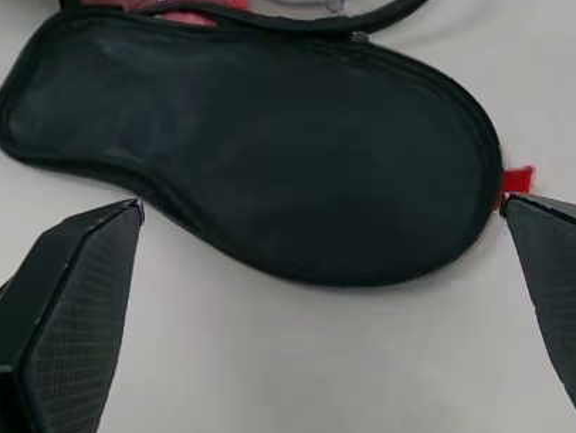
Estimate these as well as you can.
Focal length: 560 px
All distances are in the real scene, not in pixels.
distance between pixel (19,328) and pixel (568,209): 0.08 meters
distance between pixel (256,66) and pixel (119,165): 0.10 meters
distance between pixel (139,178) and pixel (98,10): 0.12 meters
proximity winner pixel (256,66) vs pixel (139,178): pixel (139,178)
